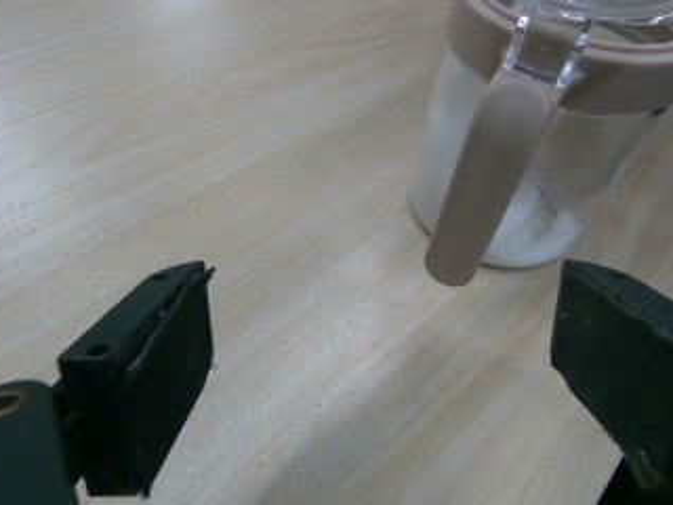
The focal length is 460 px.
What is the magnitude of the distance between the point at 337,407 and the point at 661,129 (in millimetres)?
258

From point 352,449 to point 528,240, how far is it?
0.103 meters

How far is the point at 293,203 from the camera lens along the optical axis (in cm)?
20.7

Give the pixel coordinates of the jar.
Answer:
(547, 137)

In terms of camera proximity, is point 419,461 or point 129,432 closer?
point 129,432

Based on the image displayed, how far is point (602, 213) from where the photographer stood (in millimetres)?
217

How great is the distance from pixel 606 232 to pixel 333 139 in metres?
0.140

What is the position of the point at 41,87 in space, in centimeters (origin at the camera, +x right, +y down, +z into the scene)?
(-16.0, -8.9, 24.9)

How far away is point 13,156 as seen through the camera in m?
0.213

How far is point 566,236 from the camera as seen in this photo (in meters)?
0.182

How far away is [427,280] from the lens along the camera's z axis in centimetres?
18.4

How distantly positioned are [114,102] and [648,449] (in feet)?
0.873

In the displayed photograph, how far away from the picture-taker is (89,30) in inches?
11.47

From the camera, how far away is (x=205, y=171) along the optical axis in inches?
8.49

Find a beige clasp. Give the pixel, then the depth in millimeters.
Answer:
[480, 179], 124 millimeters

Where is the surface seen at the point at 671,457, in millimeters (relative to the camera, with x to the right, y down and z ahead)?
(51, 31, 67)

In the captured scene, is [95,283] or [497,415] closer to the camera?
[497,415]

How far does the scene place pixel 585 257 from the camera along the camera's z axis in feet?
0.649

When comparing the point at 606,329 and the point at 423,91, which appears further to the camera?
the point at 423,91
